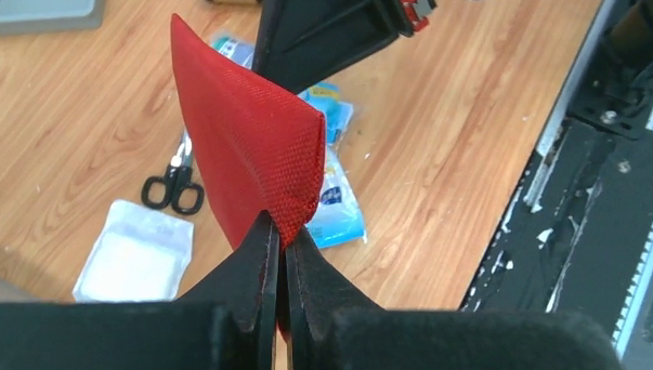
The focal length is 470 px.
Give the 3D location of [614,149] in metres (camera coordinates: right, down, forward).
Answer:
(0.277, -0.035, 0.475)

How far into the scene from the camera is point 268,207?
126 millimetres

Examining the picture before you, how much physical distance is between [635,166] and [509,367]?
1.708 ft

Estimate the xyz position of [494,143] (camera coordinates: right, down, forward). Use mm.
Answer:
(165, -42, 478)

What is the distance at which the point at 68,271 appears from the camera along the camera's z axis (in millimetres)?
427

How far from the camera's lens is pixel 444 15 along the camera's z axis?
52.3 cm

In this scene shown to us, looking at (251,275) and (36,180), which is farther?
(36,180)

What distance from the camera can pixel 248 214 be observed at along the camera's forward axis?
141 millimetres

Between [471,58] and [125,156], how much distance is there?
1.241 feet

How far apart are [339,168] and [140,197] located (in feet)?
0.652

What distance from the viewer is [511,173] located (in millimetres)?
469

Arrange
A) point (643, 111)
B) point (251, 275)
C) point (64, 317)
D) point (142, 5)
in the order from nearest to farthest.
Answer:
point (64, 317) < point (251, 275) < point (643, 111) < point (142, 5)

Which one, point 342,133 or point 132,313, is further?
point 342,133

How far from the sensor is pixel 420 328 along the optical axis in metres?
0.035

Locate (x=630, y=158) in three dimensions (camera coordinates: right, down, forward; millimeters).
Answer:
(291, -26, 473)

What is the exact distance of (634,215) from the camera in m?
0.456

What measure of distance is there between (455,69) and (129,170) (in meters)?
0.355

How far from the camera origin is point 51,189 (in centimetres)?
45.0

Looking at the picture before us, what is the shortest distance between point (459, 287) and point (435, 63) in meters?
0.232

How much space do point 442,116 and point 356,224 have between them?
5.91 inches

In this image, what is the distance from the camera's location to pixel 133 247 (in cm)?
42.1

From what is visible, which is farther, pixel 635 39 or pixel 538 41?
pixel 538 41

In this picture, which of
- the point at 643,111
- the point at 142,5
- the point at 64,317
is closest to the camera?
the point at 64,317
